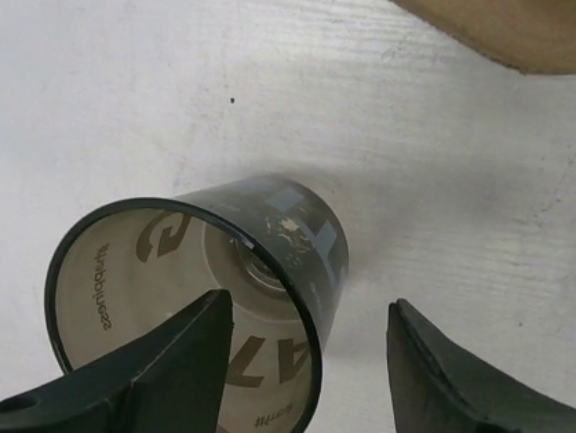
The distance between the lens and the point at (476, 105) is 19.9cm.
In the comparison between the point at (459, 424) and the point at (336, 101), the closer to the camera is the point at (459, 424).
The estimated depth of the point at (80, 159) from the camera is 26.4cm.
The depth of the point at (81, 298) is 17.8cm.
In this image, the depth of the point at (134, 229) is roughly 18.8cm.
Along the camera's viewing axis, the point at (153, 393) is 8.6cm out.
